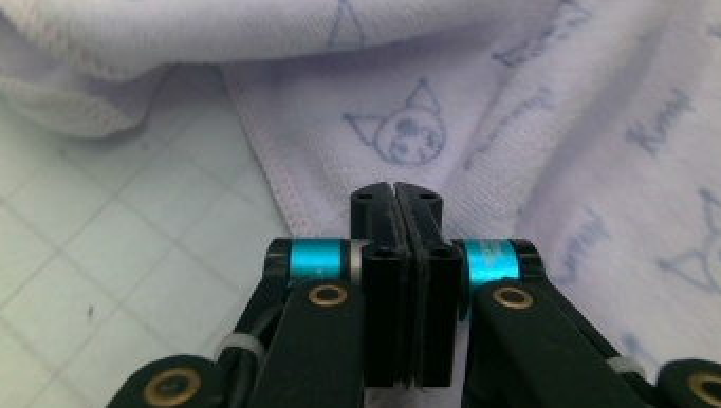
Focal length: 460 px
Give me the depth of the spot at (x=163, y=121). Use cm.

~13.3 cm

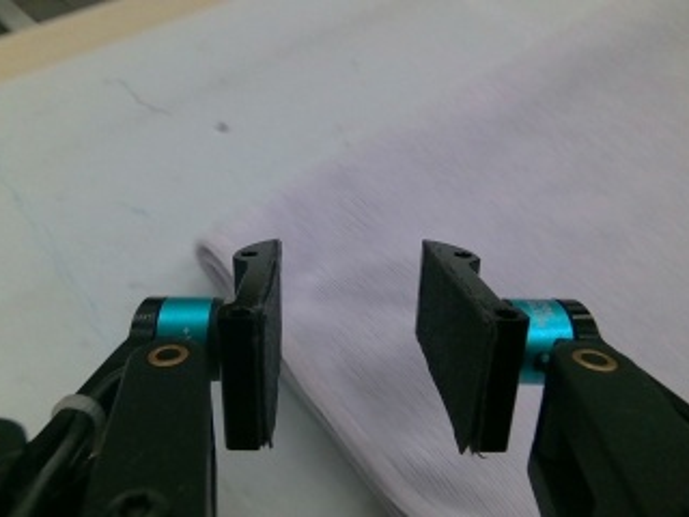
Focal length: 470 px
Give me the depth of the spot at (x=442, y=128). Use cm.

~22.9 cm

